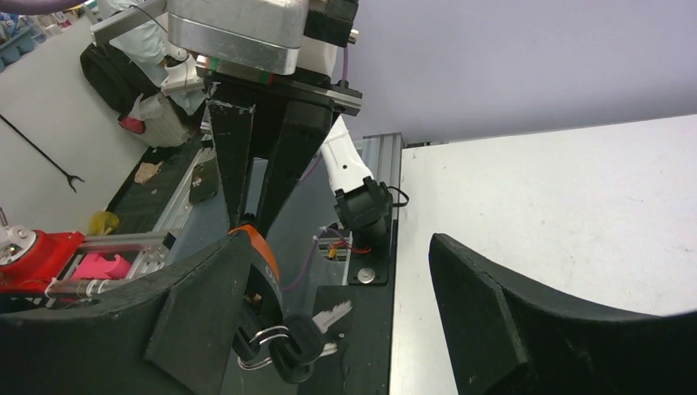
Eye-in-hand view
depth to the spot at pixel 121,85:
90.3 in
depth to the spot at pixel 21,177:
75.5 in
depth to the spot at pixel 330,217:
28.5 in
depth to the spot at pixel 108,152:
95.8 in
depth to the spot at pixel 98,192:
92.2 in
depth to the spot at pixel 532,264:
21.6 in
